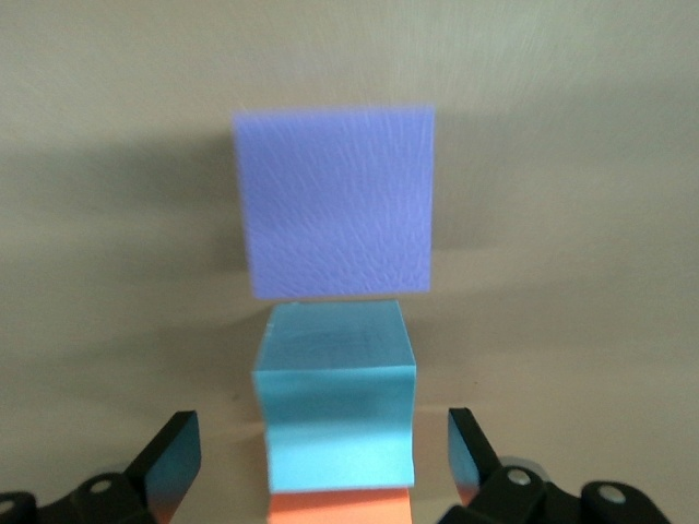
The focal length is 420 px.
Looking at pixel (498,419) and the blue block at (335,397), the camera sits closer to the blue block at (335,397).
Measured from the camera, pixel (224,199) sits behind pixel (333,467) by 2.6 centimetres.
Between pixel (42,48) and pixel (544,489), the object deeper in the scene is pixel (42,48).
